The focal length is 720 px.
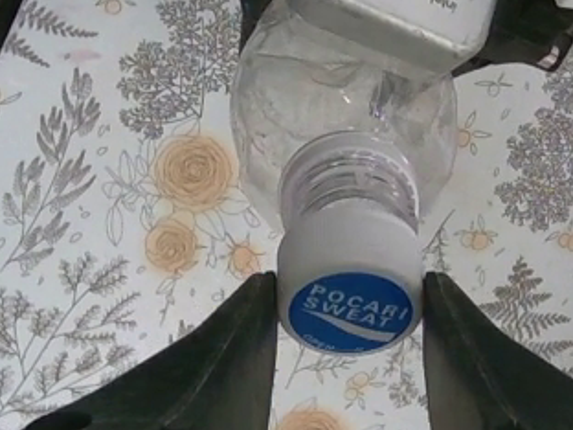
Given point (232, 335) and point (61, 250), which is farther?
point (61, 250)

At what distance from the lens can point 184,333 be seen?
1.321ft

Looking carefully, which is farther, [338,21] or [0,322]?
[0,322]

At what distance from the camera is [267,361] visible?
4.97 inches

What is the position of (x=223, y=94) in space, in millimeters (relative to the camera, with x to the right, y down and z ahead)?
(-32, -62, 374)

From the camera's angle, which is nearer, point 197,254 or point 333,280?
point 333,280

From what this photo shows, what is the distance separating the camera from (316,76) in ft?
0.563

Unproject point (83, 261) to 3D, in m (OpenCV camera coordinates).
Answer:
(-0.105, 0.024, 0.388)

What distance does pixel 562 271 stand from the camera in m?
0.415

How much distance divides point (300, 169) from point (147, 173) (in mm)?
235

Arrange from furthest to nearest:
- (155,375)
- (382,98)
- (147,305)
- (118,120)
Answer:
(147,305) > (118,120) > (382,98) > (155,375)

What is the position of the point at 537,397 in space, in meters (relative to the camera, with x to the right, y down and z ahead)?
(0.029, 0.021, 0.081)

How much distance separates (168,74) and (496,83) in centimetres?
17.5

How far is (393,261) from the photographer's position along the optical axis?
13.0cm

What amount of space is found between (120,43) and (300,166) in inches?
9.24

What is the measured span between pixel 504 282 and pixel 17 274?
26.7 cm

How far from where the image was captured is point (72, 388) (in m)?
0.404

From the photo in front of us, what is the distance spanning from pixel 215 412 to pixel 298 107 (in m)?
0.104

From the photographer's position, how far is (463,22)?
5.66 inches

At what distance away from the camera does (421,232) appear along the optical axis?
1.320 feet

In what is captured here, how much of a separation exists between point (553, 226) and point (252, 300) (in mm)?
326

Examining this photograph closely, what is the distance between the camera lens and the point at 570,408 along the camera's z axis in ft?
0.254

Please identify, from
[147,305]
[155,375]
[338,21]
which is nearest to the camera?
[155,375]
